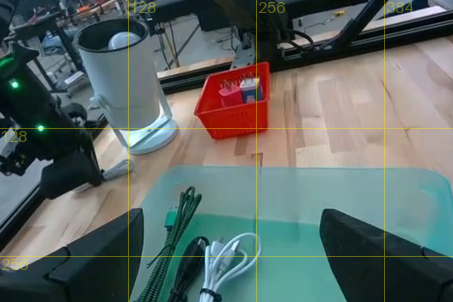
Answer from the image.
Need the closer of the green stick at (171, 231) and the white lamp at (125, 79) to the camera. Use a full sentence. In this photo, of the green stick at (171, 231) and the white lamp at (125, 79), the one closer to the camera is the green stick.
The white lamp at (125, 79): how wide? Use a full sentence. A gripper closing on the white lamp at (125, 79) needs an opening of about 10.3 centimeters.
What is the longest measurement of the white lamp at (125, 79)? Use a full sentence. The length of the white lamp at (125, 79) is about 21.2 centimeters.
